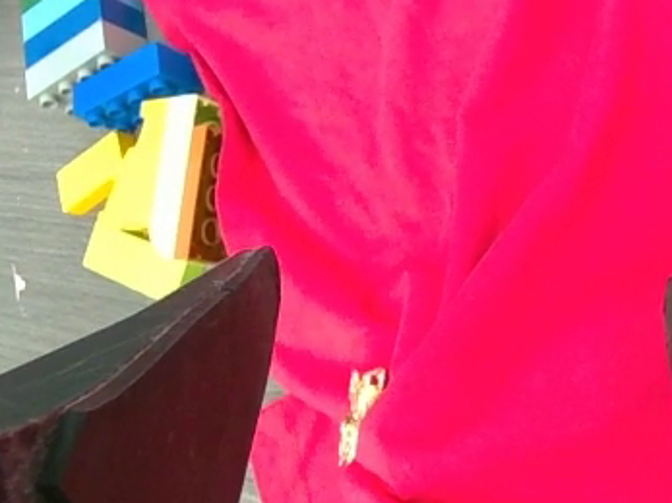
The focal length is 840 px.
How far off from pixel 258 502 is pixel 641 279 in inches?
8.01

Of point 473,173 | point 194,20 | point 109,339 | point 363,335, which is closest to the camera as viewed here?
point 109,339

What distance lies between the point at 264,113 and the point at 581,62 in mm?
165

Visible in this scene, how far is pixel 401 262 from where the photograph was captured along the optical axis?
0.353 metres

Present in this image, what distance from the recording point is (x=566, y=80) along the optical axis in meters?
0.311

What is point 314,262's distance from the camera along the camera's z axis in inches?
14.76

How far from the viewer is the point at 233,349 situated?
13.2 centimetres

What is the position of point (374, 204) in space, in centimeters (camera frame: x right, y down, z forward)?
(1.8, -2.1, 37.0)

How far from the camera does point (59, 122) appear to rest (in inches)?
20.83

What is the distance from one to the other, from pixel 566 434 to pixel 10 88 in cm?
44.0

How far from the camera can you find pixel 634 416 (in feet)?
0.882

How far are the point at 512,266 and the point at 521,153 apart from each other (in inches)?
2.13

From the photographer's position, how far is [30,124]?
1.793 ft

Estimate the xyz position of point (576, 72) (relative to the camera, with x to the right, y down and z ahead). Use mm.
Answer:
(92, -69, 308)

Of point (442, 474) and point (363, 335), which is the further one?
point (363, 335)

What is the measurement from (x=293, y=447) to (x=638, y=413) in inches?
6.23

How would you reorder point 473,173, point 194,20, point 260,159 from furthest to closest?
1. point 194,20
2. point 260,159
3. point 473,173

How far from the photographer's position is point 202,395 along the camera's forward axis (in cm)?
11.9

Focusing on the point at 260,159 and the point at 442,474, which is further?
the point at 260,159

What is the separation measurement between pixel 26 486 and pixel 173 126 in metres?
0.354

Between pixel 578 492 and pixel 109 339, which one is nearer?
pixel 109 339

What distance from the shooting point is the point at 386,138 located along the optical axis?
0.368m

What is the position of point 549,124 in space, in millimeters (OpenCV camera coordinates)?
(82, -49, 311)
